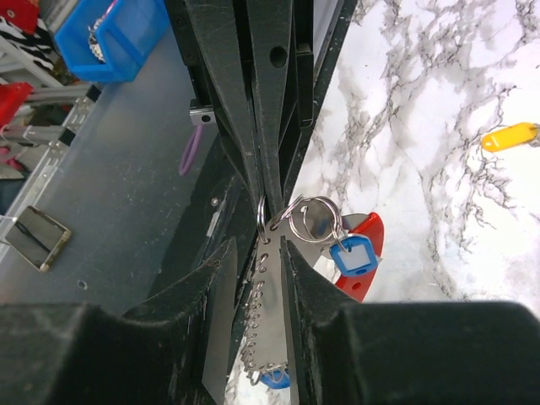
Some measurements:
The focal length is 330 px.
Would pulling the yellow key at x=515, y=135 toward the red clip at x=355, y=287 mean dragging it to the right in the image?
A. no B. yes
Answer: A
Which image half, left or right, should the arm drop a lid in so it is on the other side from the red clip?
A. right B. left
Answer: B
Would a person facing the camera need to reach to their right to get the yellow key at x=515, y=135?
A. yes B. no
Answer: B
Raising the minimum range of a depth filter until one of the red clip or the yellow key at x=515, y=135 is dropped, which goes first?
A. the yellow key B. the red clip
Answer: B
With one ping from a sonar on the camera, would it pick up the echo off the red clip before the one off the yellow key at x=515, y=135?
A. yes B. no
Answer: A
